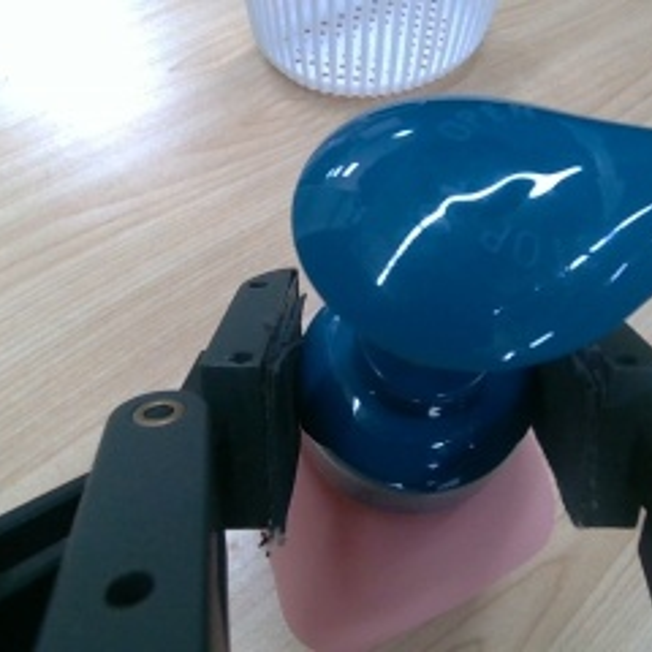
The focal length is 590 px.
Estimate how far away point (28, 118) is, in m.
0.284
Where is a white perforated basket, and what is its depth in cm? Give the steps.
Position in the image: (365, 47)
Endpoints: (262, 47), (476, 47)
Span in pixels = 476 - 262 = 214 px
Real span ≈ 10.7 cm
Distance from the camera = focal length · real span / span in pixels = 590 · 10.7 / 214 = 29.5 cm
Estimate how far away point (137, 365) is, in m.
0.227
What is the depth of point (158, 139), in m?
0.281
